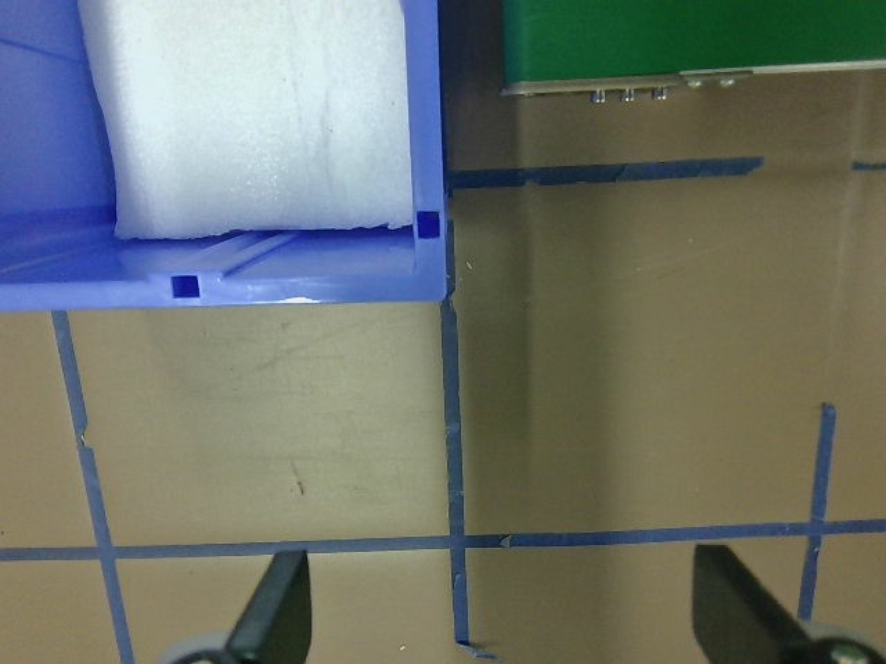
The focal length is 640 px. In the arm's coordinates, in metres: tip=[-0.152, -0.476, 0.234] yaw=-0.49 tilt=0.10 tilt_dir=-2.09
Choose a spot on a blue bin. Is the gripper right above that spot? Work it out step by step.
Blue bin: at (62, 259)
Spot straight below the gripper: (470, 343)
Gap right in the picture ≈ -0.194 m
Gap up in the picture ≈ 0.064 m
Picture right, in the arm's axes = (cos(yaw), sin(yaw)) = (cos(-0.49), sin(-0.49)) = (0.882, -0.471)
Picture up, in the arm's axes = (-sin(yaw), cos(yaw)) = (0.471, 0.882)
Move = gap right · picture right + gap up · picture up = -0.194 · (0.882, -0.471) + 0.064 · (0.471, 0.882) = (-0.141, 0.148) m
Goal = tip + move = (-0.152, -0.476) + (-0.141, 0.148) = (-0.293, -0.328) m
Length of the move = √((-0.141)² + 0.148²) = 0.204 m
Lined up (within 0.02 m)? 0.204 ≥ 0.02, so no
